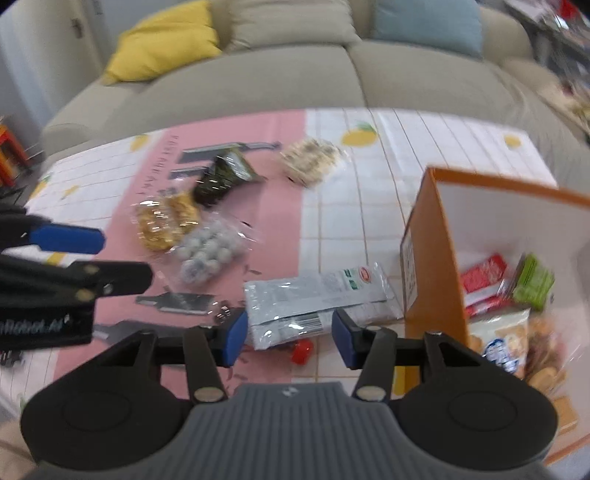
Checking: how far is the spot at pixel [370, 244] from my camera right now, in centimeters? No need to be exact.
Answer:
28 cm
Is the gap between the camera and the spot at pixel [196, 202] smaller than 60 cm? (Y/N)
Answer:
Y
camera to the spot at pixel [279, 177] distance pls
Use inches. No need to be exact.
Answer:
14 in
